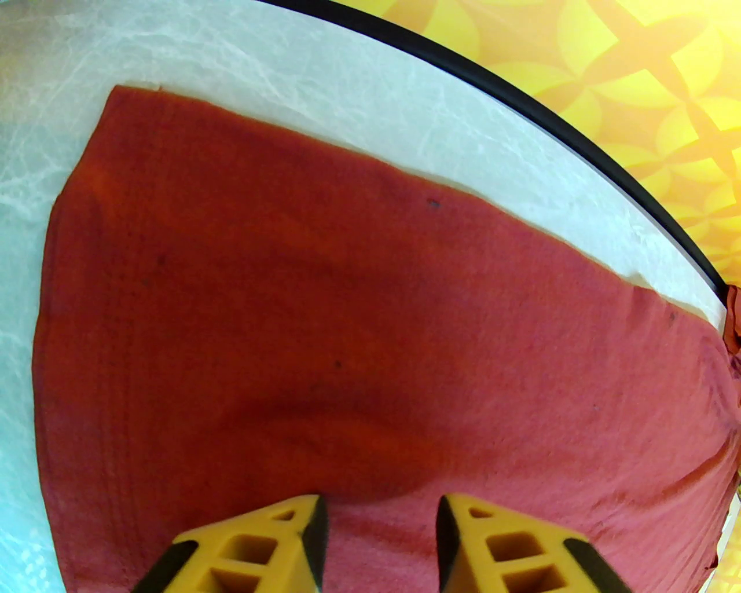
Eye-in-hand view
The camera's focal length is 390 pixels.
The horizontal and vertical correction to target the red cloth near (271, 315) is 1.8 centimetres left and 3.8 centimetres up.
The gripper's remaining advance to be level with the red cloth near (271, 315) is 2.2 centimetres.
